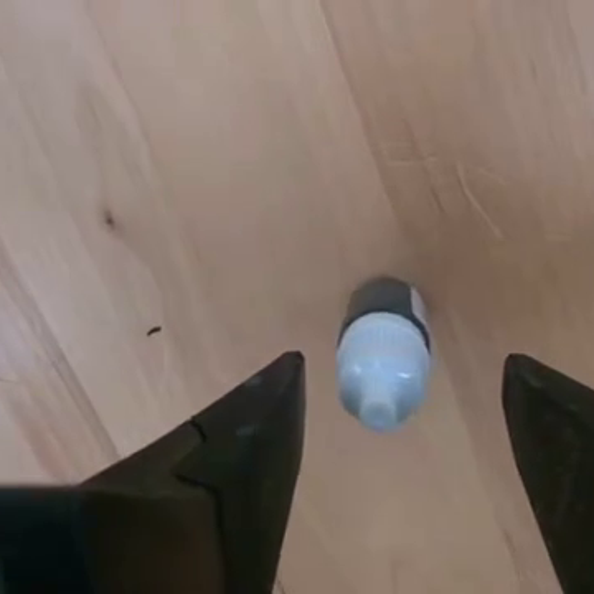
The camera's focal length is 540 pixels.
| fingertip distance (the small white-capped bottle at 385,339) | 1.9 cm |
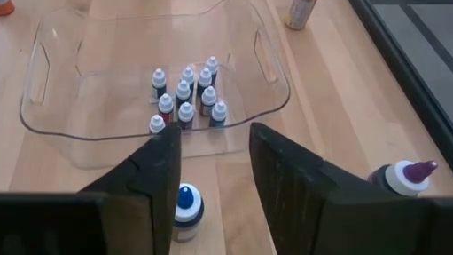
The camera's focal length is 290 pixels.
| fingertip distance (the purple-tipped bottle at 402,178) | 23.7 cm |
